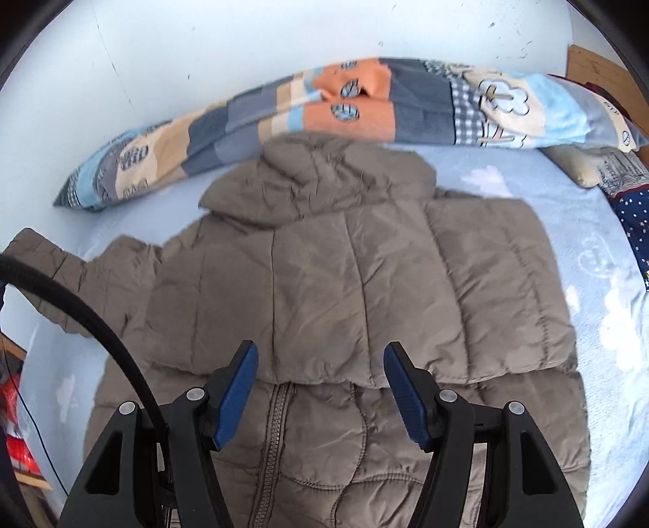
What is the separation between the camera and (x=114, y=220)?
546 millimetres

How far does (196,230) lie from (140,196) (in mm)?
466

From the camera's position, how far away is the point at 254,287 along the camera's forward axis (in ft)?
0.687

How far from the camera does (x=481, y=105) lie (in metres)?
0.301

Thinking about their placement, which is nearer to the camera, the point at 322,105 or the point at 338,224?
the point at 338,224

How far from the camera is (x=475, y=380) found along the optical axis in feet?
0.462

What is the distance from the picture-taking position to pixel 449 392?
7.2 centimetres

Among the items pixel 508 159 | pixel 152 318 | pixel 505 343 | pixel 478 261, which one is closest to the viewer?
pixel 505 343

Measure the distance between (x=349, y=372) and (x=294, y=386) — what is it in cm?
4.6

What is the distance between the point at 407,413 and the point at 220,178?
381 mm

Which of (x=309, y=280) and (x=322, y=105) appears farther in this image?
(x=322, y=105)

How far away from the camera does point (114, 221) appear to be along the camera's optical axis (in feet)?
1.778

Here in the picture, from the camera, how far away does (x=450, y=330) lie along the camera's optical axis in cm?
15.6

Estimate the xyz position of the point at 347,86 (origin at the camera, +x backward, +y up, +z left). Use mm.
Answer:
(-372, 371, -53)

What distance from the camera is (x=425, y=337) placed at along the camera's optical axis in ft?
0.514

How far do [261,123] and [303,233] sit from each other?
0.345 m

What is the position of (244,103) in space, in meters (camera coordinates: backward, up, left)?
(-0.432, 0.389, 0.167)

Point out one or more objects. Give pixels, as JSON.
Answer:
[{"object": "bed", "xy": [568, 228]}]
